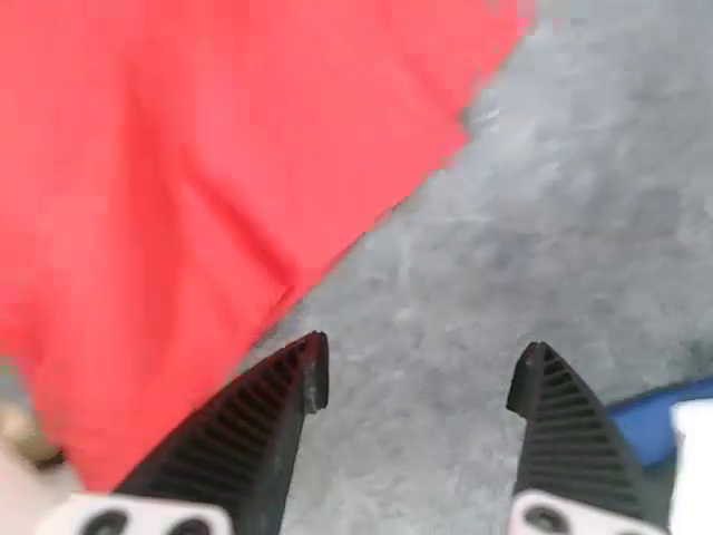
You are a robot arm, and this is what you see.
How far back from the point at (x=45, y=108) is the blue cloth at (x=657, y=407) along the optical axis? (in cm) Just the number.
5.1
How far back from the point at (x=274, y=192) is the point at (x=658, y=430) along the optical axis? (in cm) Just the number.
3.2
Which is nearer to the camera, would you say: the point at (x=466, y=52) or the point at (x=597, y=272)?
point at (x=466, y=52)
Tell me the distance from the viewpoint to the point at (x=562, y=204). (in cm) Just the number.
20.0
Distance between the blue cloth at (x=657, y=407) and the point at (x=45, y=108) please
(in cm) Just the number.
26.6
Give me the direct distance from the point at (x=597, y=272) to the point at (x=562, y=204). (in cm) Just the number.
3.6
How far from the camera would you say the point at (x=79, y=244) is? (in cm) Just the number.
18.7
